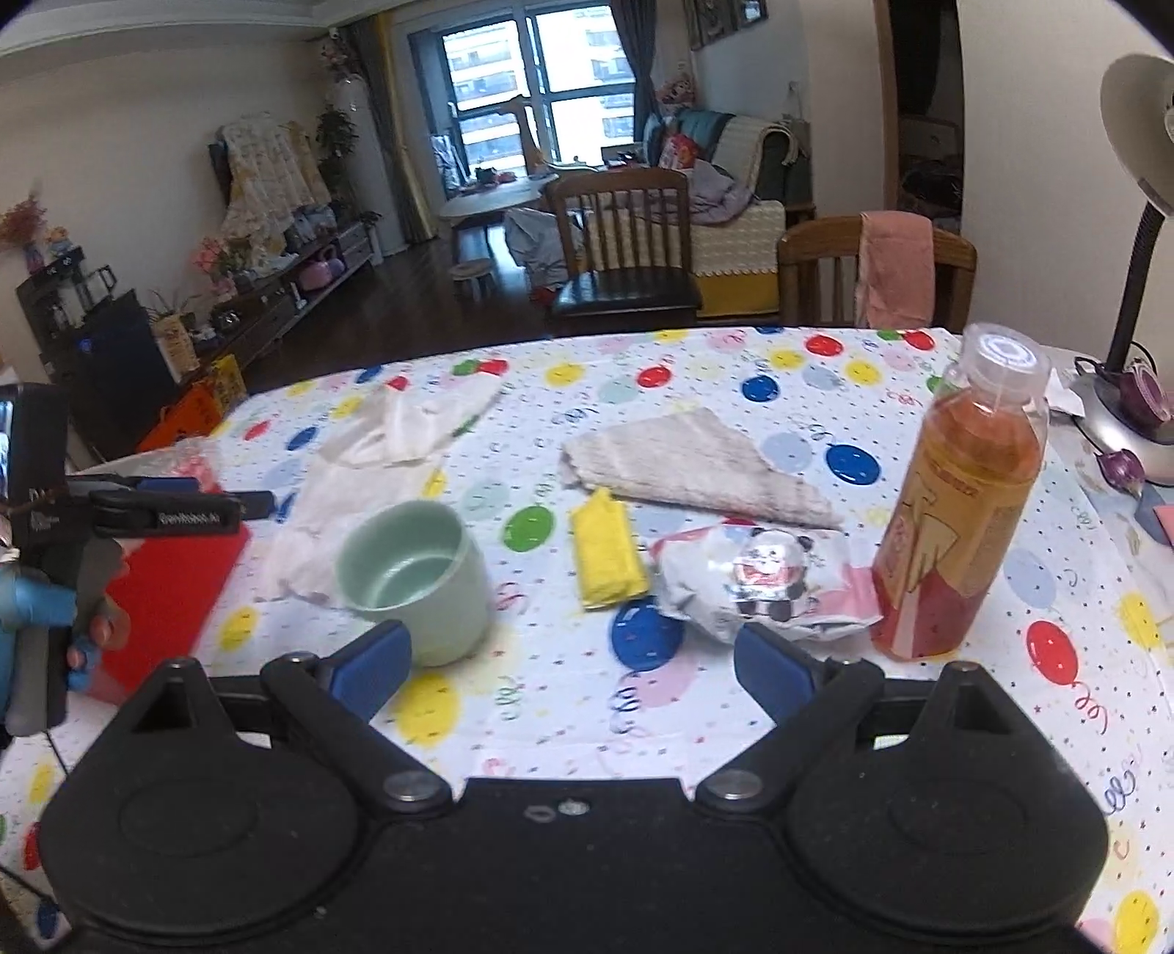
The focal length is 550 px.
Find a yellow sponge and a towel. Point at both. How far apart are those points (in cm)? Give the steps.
Yellow sponge: pixel (609, 564), depth ≈ 34.0 cm
Towel: pixel (894, 282), depth ≈ 85.7 cm
Gap across the image ≈ 74.3 cm
Depth gap = 85.7 - 34.0 = 51.7 cm
Distance = √(gap across the image² + depth gap²) = √(74.3² + 51.7²) = 90.5 cm
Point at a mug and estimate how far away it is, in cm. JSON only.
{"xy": [409, 564], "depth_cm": 34.2}
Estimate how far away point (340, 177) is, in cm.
353.6
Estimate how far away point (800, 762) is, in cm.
6.6
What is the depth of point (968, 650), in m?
0.260
